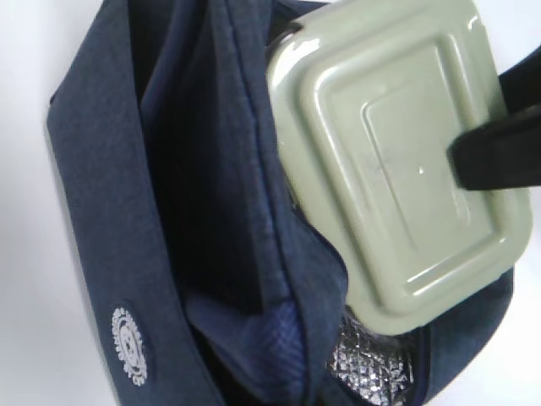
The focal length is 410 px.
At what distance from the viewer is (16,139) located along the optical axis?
0.253 m

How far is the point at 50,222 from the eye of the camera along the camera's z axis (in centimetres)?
24.9

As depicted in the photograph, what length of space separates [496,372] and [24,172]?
36.4 cm

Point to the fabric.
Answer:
[211, 169]

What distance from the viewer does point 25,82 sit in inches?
10.37

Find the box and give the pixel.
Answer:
(397, 151)

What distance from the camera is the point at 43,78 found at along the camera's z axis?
0.268 meters

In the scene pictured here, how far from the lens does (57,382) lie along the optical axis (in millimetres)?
230

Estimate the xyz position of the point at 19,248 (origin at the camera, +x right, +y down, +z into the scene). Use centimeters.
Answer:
(-14.3, 3.4, 23.9)

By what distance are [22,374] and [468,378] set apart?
30.0 cm

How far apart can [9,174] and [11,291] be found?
67 mm

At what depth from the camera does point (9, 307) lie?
23.1 centimetres

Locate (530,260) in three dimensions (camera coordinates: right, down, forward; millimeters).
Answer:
(230, 63, 372)

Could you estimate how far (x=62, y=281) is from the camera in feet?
0.797

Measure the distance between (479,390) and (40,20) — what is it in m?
0.409

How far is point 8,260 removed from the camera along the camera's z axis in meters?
0.236
